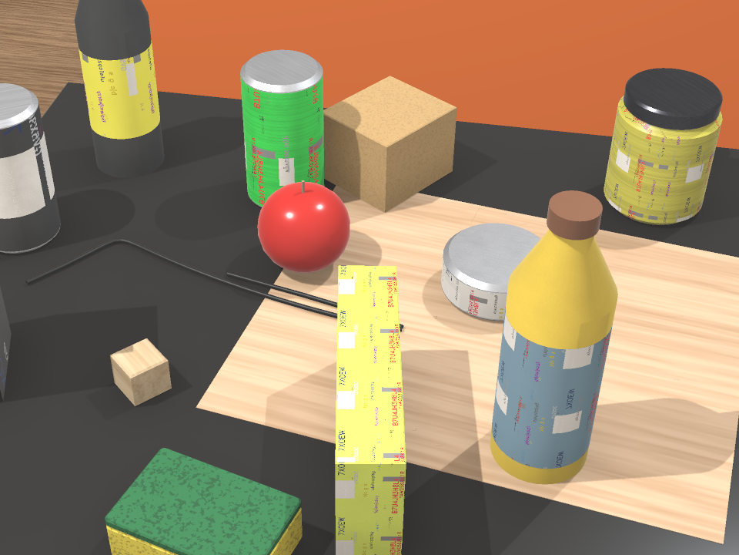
- What's the z-distance of the can located at (282, 121) from the camera?
A. 92.5 cm
B. 10.9 cm
C. 45.3 cm
D. 22.2 cm
- A
- is the block located at (141, 371) further away than 61 cm from cam
A. No
B. Yes
- B
- What distance separates the box located at (388, 142) from the camera?
A. 227.0 cm
B. 351.0 cm
C. 146.8 cm
D. 95.0 cm
- D
- the depth at the sponge located at (201, 512)?
A. 69.0 cm
B. 39.7 cm
- A
- Find out if the surface at (428, 149) is farther than 40 cm from the camera
A. Yes
B. No
- A
